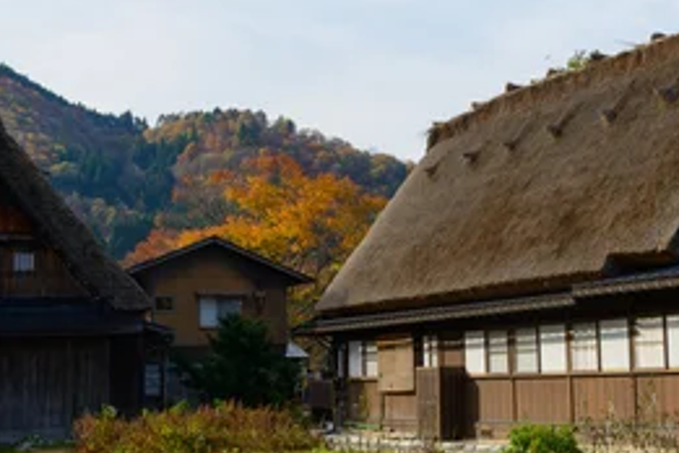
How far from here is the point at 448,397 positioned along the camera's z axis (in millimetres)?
27639

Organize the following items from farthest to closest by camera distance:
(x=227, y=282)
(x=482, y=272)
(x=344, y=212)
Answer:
(x=344, y=212), (x=227, y=282), (x=482, y=272)

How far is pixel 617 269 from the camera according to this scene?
72.8 feet

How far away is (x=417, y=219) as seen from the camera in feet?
109

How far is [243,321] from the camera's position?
34267 mm

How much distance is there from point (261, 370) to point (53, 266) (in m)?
6.27

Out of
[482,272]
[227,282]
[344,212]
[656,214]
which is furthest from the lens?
[344,212]

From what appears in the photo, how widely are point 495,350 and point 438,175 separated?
9305 mm

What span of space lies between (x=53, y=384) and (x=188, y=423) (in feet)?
30.8

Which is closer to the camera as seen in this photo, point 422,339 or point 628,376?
point 628,376

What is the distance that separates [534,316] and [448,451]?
3514 millimetres

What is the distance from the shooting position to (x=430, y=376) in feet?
91.4

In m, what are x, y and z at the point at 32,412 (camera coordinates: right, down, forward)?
(-7.70, 4.71, 32.58)

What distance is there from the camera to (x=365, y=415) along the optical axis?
112 feet

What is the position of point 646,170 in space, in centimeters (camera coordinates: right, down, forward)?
(601, -109, 2359)

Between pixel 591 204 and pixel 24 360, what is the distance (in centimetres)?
1591

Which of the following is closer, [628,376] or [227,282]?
[628,376]

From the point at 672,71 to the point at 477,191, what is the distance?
635 cm

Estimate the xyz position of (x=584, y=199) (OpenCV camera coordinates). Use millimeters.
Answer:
(5029, -560, 24959)

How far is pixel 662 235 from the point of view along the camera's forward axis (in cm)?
2118

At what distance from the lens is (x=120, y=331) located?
3232cm

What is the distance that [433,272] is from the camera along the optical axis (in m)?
29.1

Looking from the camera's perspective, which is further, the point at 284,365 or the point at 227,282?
the point at 227,282
